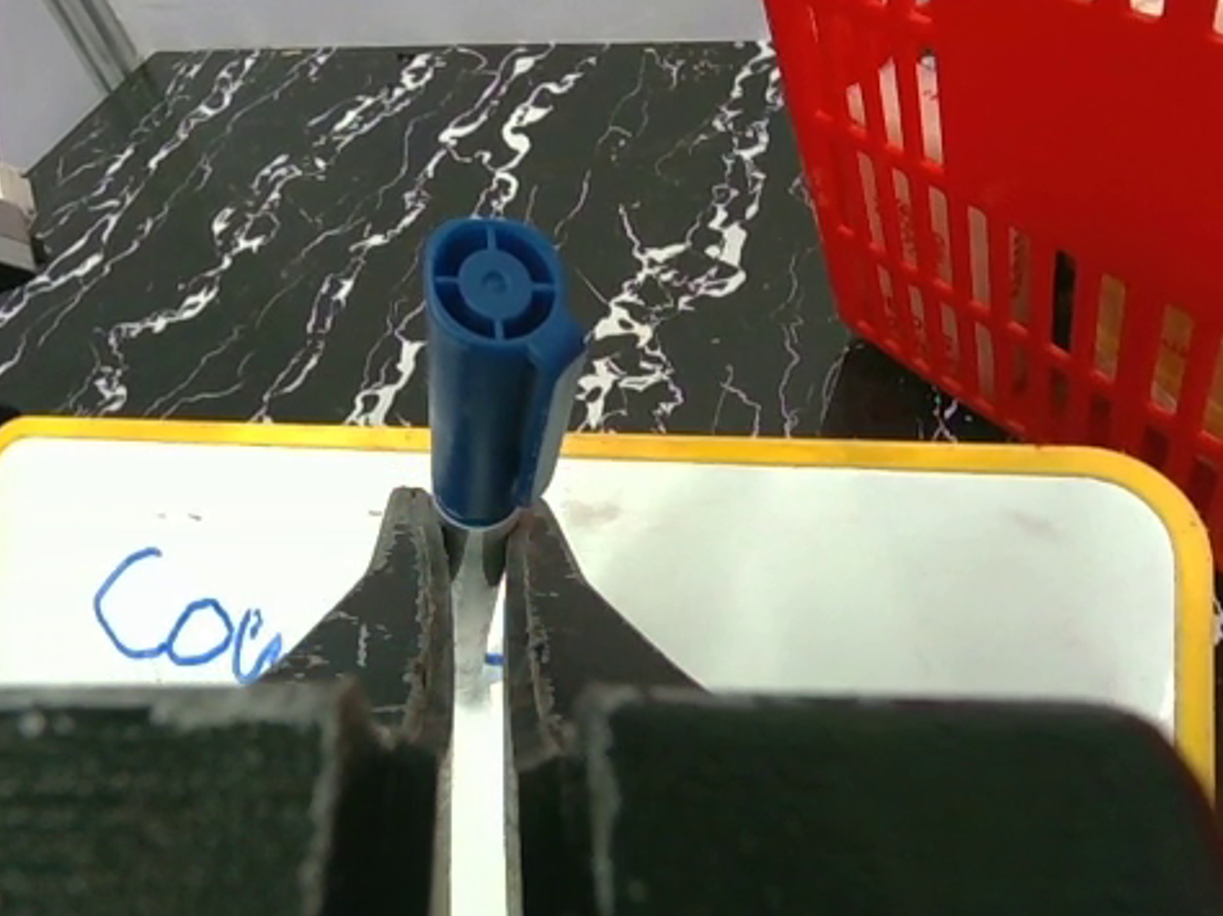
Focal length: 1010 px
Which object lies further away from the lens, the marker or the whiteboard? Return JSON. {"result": "whiteboard"}
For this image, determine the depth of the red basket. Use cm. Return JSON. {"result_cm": 27.1}
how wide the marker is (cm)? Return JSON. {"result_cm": 1.4}
